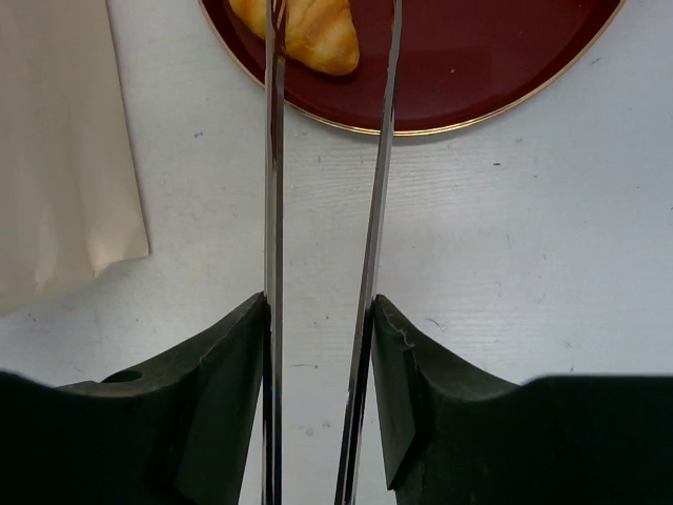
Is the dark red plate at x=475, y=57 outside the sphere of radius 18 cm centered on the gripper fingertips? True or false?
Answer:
True
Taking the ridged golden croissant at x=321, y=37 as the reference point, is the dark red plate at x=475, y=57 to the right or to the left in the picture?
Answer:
Right
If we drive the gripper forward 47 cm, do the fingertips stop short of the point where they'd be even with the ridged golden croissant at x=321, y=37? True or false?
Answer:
False
